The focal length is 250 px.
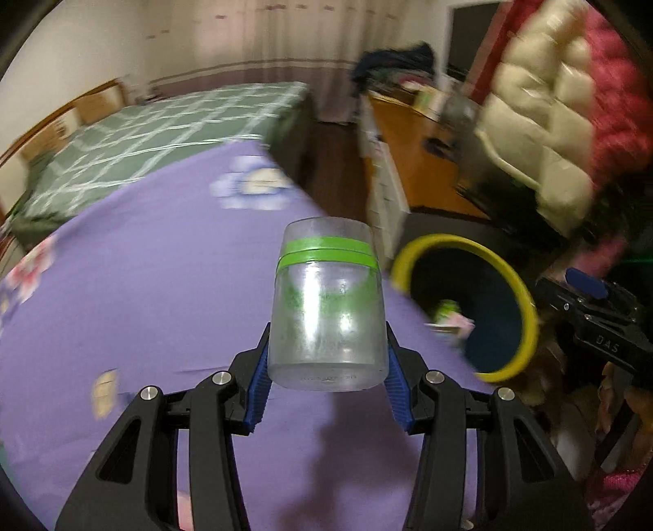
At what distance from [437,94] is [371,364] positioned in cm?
167.6

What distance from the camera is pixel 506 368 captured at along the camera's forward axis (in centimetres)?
22.9

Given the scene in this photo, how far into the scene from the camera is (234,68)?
6.493 ft

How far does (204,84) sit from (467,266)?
3149 millimetres

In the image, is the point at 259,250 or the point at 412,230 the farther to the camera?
the point at 412,230

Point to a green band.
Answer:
(327, 256)

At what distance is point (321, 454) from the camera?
5.52 inches

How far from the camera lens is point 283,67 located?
201.1 cm

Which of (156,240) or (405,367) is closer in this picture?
(405,367)

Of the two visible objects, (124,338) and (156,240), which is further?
(156,240)

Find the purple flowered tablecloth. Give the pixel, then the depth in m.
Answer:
[142,286], 0.215 m

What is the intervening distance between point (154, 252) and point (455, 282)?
1.530 feet

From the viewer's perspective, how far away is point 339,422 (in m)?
0.157

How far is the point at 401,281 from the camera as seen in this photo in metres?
0.303

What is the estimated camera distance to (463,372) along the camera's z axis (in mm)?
181

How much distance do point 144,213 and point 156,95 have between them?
3.262 meters

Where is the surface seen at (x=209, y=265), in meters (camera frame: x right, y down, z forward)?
(-0.118, -0.003, 0.238)

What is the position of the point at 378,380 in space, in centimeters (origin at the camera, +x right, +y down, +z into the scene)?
(1.9, 3.9, 8.1)

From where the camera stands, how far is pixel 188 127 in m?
0.973
